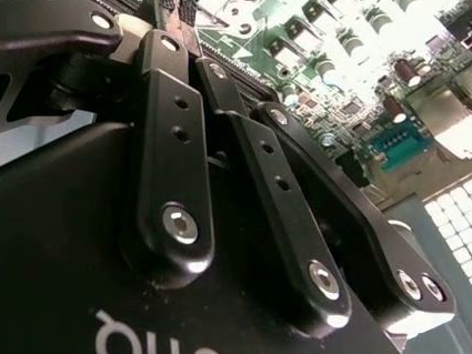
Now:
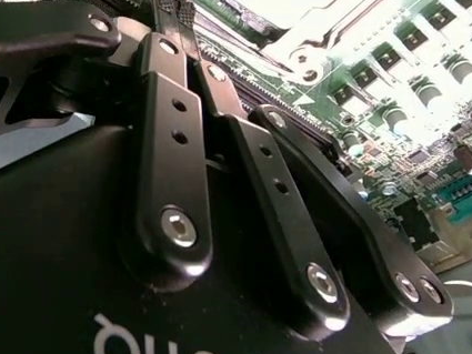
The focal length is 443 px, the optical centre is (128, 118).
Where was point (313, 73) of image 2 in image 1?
[248, 27]
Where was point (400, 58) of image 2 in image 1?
[323, 11]
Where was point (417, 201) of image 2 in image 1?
[354, 151]
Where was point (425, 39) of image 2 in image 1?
out of view
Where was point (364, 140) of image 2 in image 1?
[300, 91]
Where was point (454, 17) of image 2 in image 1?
out of view
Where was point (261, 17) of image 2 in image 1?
out of view
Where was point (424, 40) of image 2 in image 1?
out of view
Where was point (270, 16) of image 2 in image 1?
out of view
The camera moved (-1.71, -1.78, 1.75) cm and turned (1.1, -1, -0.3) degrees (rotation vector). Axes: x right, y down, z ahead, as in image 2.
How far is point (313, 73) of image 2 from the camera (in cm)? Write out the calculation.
Same point in image 1: (248, 27)
Lens distortion: small
With the camera's turn undone = (248, 27) rotated by (-1.1, 1, 0.3) degrees = (256, 36)
Parallax in x = 256 − 313 = -57 px
Pixels from centre = 256 − 128 = 128 px
Depth = (focal length × move right − pixels from centre × move ahead) / parallax = (443 × (-1.71) − 128 × 1.75) / (-57) = (-757.53 − 224) / (-57) = -981.53 / (-57) = 17.2 cm
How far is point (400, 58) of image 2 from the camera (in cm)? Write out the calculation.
Same point in image 1: (323, 11)
Lens distortion: small
With the camera's turn undone = (323, 11) rotated by (-1.1, 1, 0.3) degrees = (332, 20)
Parallax in x = 332 − 400 = -68 px
Pixels from centre = 332 − 128 = 204 px
Depth = (focal length × move right − pixels from centre × move ahead) / parallax = (443 × (-1.71) − 204 × 1.75) / (-68) = (-757.53 − 357) / (-68) = -1114.53 / (-68) = 16.4 cm
